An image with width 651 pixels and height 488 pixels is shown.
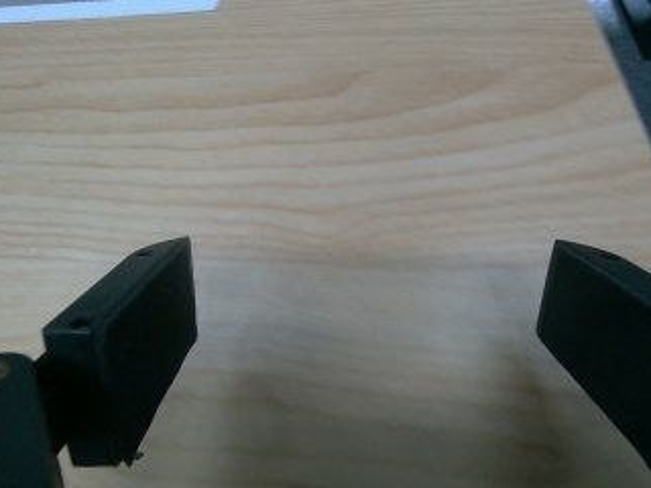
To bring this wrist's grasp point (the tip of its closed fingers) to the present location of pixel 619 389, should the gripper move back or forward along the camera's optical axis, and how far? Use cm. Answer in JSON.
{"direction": "back", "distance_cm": 3.7}

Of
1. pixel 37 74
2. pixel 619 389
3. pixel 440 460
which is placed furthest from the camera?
pixel 37 74

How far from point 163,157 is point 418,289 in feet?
0.327

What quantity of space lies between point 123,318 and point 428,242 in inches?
3.44

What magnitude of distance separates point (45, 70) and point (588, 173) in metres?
0.217

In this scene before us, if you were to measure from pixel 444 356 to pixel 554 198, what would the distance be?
0.204 feet

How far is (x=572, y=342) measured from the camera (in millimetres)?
86

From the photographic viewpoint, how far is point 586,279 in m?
0.082

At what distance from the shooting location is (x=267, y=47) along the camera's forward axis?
0.603ft

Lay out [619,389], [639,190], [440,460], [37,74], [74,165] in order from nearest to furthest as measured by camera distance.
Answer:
[619,389] < [440,460] < [639,190] < [74,165] < [37,74]

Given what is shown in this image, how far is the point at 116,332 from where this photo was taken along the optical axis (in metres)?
0.067

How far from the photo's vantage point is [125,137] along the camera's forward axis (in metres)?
0.163

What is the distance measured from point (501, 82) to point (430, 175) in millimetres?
53

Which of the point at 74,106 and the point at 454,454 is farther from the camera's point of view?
the point at 74,106

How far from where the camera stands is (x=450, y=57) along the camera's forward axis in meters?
0.171

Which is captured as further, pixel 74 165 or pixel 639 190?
pixel 74 165

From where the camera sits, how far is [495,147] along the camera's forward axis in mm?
146

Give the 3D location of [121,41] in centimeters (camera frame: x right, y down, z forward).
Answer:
(-9.2, -9.1, 19.6)

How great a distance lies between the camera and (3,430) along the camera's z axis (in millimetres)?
50

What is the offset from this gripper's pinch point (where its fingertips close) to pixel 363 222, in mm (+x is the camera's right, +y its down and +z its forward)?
(3, -15, 23)

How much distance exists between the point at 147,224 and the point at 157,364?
0.072 m

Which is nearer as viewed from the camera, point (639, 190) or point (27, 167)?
point (639, 190)

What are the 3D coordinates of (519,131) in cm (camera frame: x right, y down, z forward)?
(6.6, -3.8, 14.9)

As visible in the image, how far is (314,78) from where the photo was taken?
171 mm

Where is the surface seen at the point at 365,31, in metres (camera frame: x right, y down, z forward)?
(0.017, -0.089, 0.184)

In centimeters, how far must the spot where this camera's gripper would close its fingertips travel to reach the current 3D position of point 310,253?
2.3

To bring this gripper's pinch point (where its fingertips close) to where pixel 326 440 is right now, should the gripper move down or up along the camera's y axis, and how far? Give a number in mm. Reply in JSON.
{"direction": "down", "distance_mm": 38}
